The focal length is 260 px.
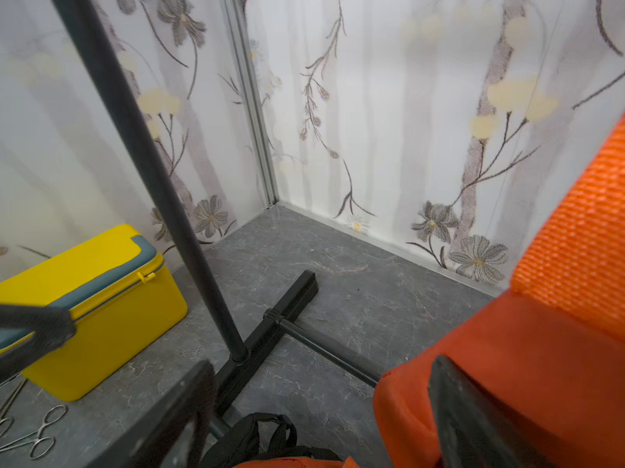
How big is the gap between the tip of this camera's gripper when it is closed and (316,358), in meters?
0.374

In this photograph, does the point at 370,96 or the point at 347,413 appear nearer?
the point at 347,413

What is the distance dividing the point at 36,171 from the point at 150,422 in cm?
60.7

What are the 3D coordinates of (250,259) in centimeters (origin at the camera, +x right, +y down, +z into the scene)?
(-15.0, 5.7, 64.7)

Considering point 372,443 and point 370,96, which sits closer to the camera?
point 372,443

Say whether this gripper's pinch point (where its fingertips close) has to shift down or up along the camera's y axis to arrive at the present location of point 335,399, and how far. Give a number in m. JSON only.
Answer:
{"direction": "down", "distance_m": 0.177}

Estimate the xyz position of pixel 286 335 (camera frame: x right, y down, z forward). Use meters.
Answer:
(-0.045, 0.170, 0.479)

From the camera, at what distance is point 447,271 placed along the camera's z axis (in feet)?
1.813

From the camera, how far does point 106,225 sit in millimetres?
565

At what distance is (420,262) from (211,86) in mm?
624

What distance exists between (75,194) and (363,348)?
0.598 m

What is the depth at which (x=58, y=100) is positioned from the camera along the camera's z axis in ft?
1.488

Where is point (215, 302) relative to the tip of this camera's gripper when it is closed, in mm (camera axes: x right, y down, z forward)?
(-117, 27, 222)

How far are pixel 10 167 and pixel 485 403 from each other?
2.202 feet

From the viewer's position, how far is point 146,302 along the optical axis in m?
0.461

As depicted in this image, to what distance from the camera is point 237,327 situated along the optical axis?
0.504 meters

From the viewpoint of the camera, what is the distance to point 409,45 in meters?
0.430

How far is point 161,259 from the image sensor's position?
459 millimetres

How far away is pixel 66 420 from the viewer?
1.354ft

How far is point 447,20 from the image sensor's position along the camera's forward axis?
1.258 ft

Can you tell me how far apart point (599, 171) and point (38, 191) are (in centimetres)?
69.1

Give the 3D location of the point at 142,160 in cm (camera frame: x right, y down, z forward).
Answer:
(-14.2, -5.8, 22.2)

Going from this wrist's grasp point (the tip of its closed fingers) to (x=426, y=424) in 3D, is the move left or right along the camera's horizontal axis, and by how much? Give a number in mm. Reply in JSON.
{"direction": "right", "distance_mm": 38}

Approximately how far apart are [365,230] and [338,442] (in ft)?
1.463

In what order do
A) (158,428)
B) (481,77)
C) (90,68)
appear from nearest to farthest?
(158,428), (90,68), (481,77)

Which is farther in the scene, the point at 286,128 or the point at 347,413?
the point at 286,128

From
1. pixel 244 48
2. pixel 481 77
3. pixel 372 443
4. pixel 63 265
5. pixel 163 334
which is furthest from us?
pixel 244 48
